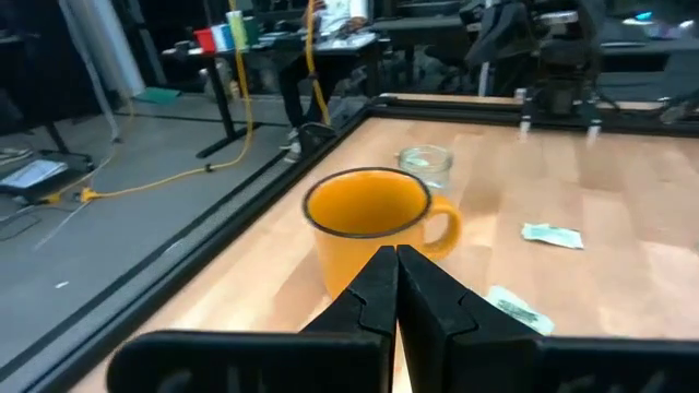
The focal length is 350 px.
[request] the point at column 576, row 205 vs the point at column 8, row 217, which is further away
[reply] the point at column 8, row 217
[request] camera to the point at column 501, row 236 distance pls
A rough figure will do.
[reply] 16 in
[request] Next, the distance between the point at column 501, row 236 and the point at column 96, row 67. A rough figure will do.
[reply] 204 in
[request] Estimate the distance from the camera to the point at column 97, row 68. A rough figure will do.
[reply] 163 in
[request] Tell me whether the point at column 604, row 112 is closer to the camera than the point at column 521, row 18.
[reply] no
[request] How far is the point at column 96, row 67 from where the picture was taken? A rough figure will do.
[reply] 163 in
